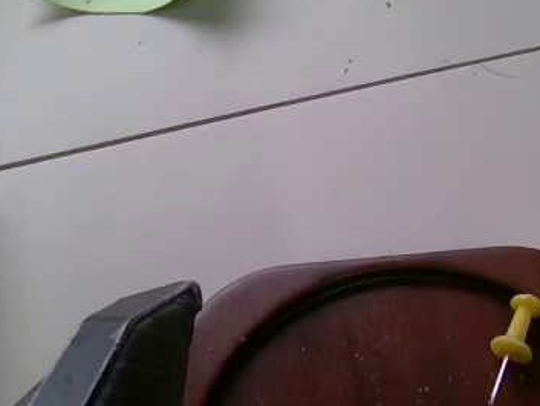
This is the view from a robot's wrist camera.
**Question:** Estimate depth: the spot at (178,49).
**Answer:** 21.8 cm

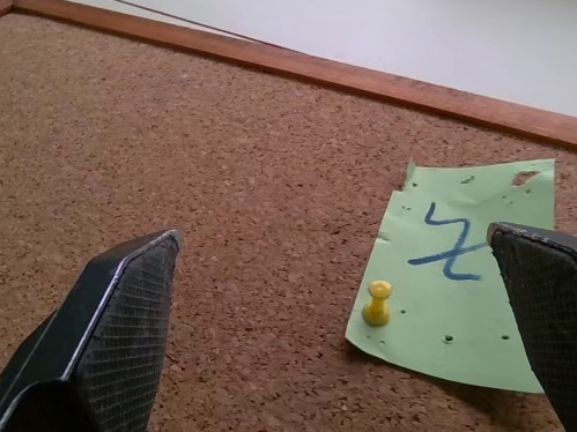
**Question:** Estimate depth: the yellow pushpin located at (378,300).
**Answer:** 12.1 cm

